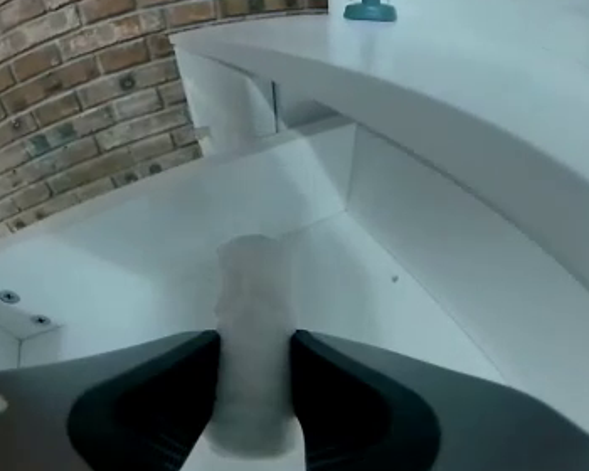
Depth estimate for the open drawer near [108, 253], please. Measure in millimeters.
131
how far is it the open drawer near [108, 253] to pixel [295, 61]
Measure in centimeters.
14.8
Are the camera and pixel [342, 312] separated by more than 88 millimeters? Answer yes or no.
Yes
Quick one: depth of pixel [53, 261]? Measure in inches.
4.5
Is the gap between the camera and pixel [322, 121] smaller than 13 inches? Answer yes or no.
Yes
